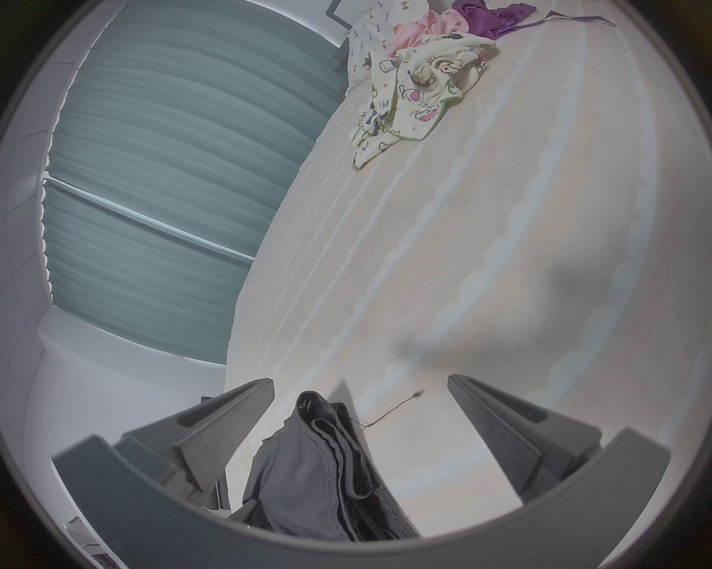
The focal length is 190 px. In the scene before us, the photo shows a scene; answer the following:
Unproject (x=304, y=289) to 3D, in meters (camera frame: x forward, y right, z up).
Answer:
(0.334, -0.090, -0.009)

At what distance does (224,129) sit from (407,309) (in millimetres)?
1608

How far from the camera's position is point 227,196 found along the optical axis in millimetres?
1176

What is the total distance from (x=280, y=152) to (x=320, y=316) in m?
1.417

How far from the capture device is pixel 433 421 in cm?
10.6

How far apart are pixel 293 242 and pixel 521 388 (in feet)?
1.715

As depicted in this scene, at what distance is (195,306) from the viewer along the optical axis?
1524 mm

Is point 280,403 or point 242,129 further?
point 242,129

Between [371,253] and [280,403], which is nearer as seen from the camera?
[371,253]

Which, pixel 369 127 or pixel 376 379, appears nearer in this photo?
pixel 376 379

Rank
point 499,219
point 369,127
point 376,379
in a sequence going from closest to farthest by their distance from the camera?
point 499,219 → point 376,379 → point 369,127

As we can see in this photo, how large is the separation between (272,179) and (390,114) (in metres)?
1.306

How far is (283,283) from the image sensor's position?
0.452 metres

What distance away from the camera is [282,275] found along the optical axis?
48.8 cm

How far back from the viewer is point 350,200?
0.995 ft

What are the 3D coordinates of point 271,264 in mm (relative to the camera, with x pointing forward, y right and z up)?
(646, -296, 73)

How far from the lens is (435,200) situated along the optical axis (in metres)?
0.163

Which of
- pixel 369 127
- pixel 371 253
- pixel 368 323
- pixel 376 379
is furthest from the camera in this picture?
pixel 369 127

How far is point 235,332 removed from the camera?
0.944 m

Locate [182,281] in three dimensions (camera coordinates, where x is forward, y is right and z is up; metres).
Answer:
(1.354, -1.541, 0.029)

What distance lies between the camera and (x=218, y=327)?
174.4cm

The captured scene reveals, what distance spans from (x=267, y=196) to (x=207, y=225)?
1.739 feet

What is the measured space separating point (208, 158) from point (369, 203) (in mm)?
1481
